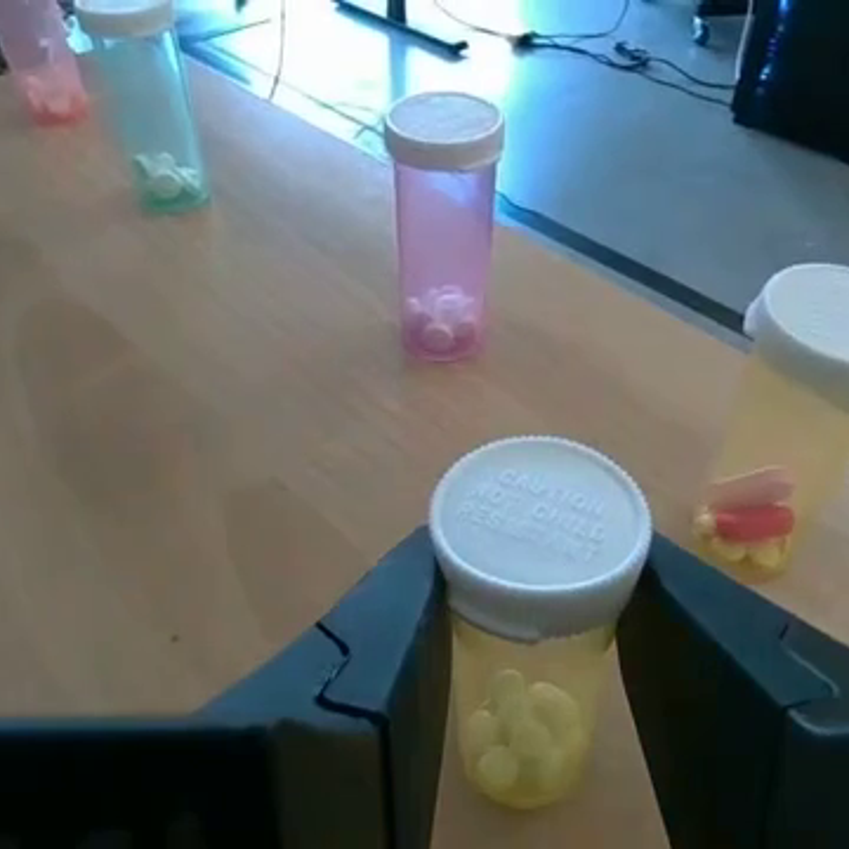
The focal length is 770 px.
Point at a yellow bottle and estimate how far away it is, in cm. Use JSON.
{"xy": [538, 505], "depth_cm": 9.2}
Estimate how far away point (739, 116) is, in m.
2.528
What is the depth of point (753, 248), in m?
1.997
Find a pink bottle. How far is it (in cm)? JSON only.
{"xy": [444, 126], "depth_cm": 16.2}
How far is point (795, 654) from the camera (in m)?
0.068
